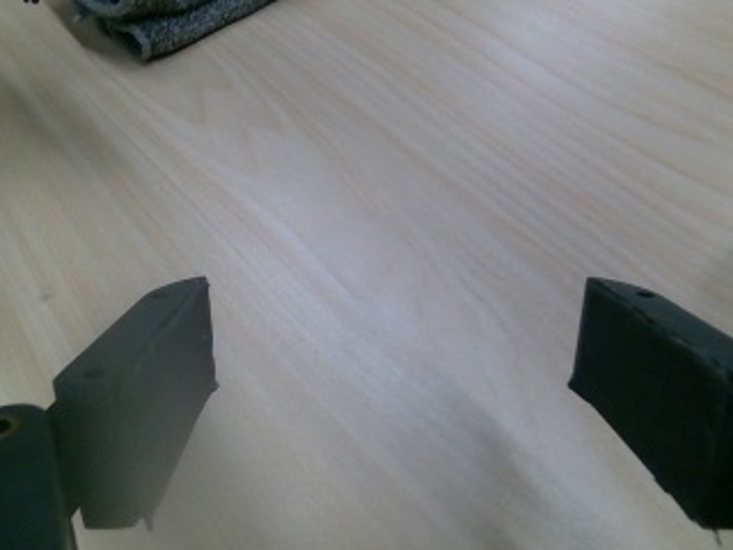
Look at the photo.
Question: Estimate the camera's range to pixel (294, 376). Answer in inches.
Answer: Around 6.0 inches.

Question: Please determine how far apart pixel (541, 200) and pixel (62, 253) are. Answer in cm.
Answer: Roughly 17.9 centimeters.

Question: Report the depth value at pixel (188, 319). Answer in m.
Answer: Somewhere near 0.086 meters.

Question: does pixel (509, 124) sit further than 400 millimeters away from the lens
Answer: No

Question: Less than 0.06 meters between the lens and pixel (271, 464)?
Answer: No

